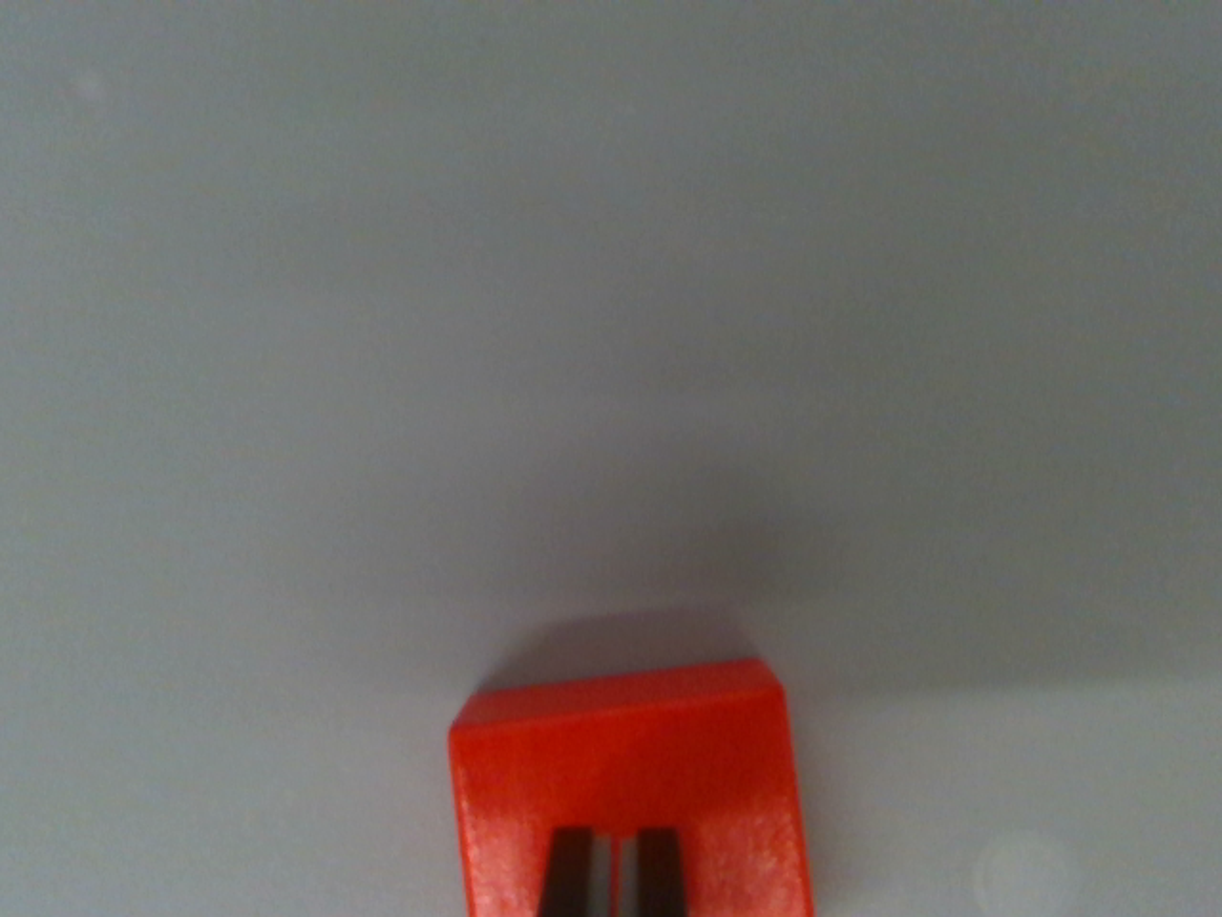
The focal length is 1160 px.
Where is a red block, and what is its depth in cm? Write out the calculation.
Position in the image: (684, 749)
Opposite edges: (458, 828), (795, 786)
Size in the image = √((795 - 458)² + (828 - 786)²) = 340 px
Physical size ≈ 4.4 cm
Distance = focal length × physical size / size in the image = 1160 × 4.4 / 340 = 15.0 cm
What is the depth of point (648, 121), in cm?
17.1
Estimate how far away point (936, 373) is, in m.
0.173
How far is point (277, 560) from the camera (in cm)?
17.3
